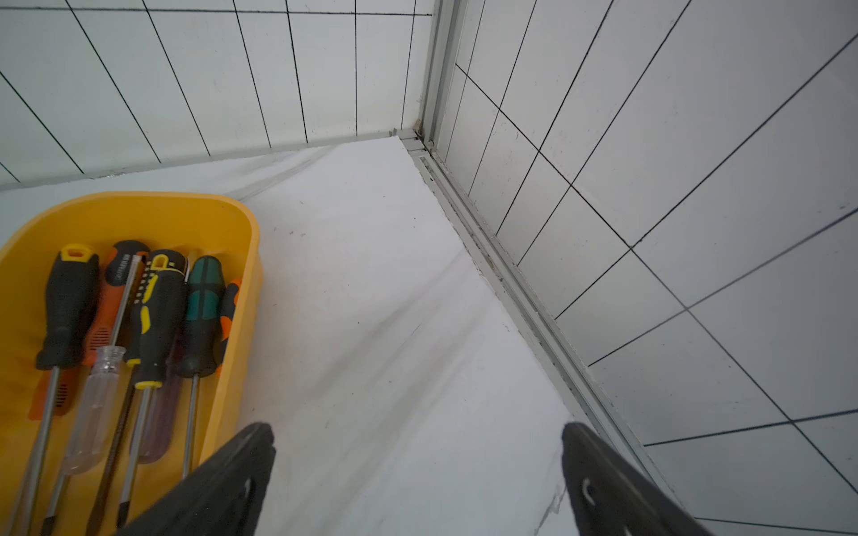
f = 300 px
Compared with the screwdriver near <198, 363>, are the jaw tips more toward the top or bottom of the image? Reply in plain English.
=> The jaw tips are closer to the bottom edge than the screwdriver near <198, 363>.
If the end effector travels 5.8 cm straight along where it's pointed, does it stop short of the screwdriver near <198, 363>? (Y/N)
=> Y.
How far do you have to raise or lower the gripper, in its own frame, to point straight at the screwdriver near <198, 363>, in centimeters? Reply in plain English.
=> The up/down offset of the screwdriver near <198, 363> from the tool axis, in the gripper's own frame, is 7.1 cm down.
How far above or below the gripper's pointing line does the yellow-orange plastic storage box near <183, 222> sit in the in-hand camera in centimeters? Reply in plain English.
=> The vertical component of the yellow-orange plastic storage box's offset from the gripper axis, in the wrist image, is 0.1 cm up.
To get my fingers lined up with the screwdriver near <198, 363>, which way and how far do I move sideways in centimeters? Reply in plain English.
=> I need to move sideways to line up with the screwdriver near <198, 363>, and the move is 16.5 cm left.
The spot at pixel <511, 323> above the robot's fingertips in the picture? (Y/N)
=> Y.
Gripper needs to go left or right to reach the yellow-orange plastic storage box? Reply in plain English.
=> For alignment with the yellow-orange plastic storage box, the direction of travel is left.
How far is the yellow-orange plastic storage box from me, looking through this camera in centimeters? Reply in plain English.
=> The yellow-orange plastic storage box is at a depth of 27.3 cm.
